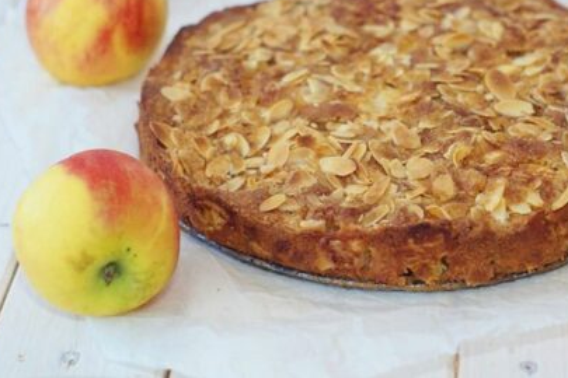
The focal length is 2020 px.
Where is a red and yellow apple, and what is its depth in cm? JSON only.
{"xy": [97, 234], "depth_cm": 89.5}
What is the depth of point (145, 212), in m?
0.908
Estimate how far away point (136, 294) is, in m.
0.920
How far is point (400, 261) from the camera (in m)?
0.927
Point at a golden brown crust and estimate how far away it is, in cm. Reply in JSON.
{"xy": [445, 206], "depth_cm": 93.3}
